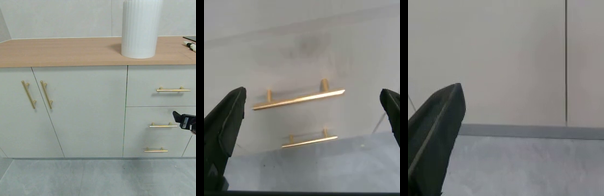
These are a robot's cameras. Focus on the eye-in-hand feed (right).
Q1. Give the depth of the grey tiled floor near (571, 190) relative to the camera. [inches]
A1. 32.1 in

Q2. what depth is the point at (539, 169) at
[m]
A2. 0.886 m

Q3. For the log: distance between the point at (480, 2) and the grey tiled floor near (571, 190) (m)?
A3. 0.523 m

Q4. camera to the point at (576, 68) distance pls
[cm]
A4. 70.0 cm

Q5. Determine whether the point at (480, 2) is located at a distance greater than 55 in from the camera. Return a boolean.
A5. false

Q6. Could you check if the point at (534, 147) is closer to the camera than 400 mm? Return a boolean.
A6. false

